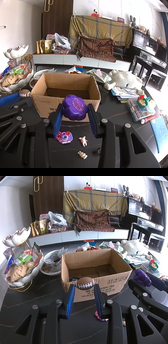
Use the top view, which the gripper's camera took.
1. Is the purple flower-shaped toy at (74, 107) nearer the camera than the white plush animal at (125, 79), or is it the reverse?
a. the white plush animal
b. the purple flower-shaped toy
b.
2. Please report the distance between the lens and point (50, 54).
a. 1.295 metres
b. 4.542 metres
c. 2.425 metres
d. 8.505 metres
a.
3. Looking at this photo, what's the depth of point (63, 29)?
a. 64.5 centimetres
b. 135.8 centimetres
b.
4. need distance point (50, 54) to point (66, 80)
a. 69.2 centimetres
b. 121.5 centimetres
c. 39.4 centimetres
b.
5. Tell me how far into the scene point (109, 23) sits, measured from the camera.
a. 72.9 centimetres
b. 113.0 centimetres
b.
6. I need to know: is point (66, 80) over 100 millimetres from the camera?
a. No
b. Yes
b.
